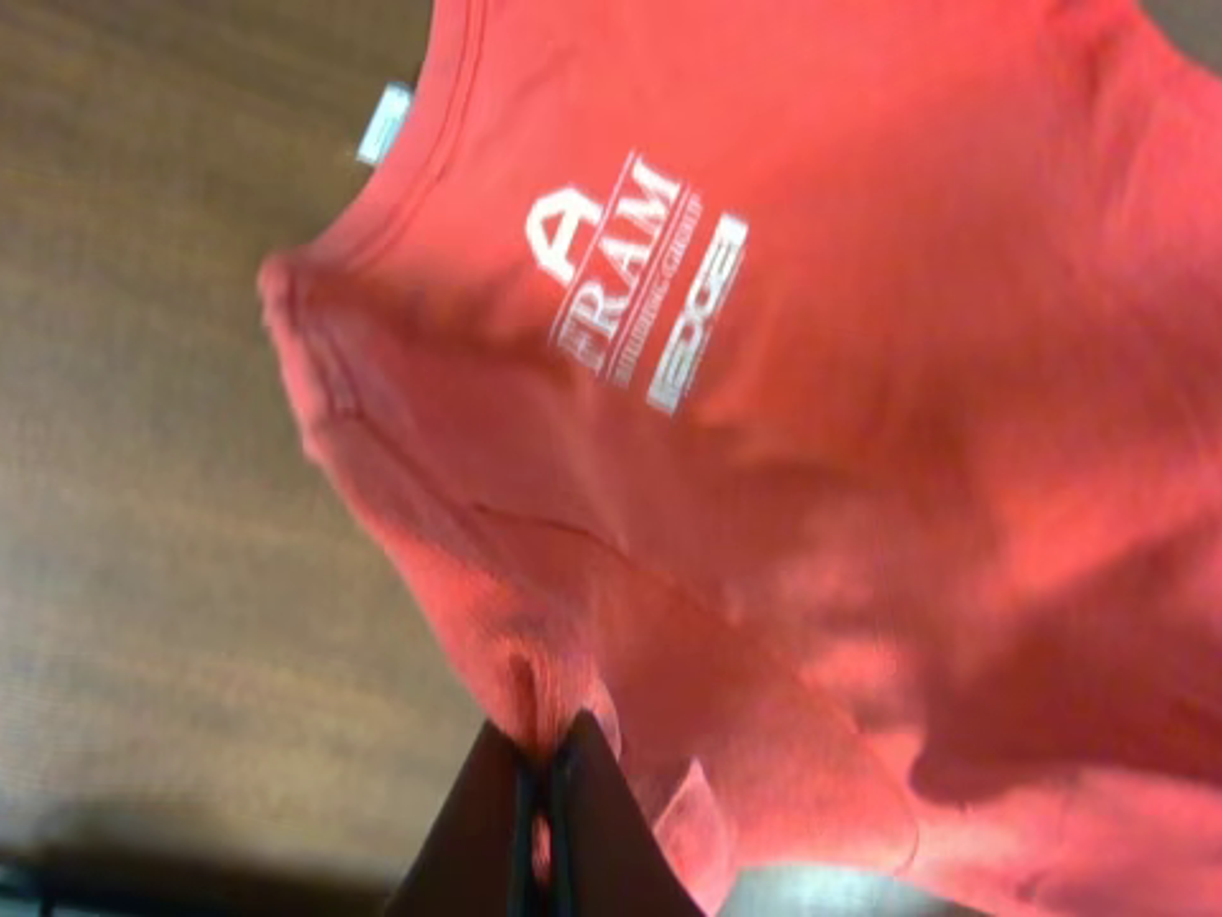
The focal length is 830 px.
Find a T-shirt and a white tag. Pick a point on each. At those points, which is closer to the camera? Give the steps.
T-shirt: at (815, 317), depth ≈ 39.6 cm
White tag: at (398, 98), depth ≈ 35.3 cm
Compare the depths: 35.3 < 39.6
Answer: white tag
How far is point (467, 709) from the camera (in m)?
0.356
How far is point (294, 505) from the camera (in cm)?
34.1
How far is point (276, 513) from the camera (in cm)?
34.0
